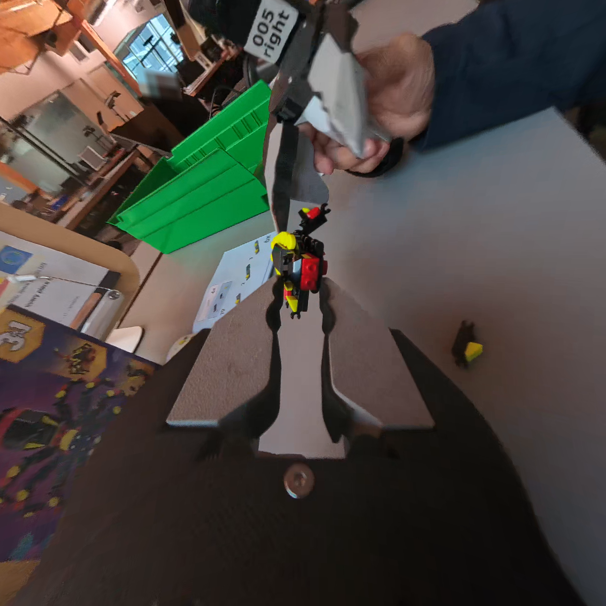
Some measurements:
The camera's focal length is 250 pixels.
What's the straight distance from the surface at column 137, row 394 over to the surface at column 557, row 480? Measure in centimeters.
~16.0 centimeters
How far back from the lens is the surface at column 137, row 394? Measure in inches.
Roughly 2.8 inches.
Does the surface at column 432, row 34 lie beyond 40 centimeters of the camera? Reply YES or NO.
NO.
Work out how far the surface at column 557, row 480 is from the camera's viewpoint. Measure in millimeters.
It's roughly 104 millimeters from the lens.
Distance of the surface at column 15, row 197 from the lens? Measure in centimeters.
Roughly 464.8 centimeters.
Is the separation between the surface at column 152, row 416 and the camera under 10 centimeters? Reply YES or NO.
YES.
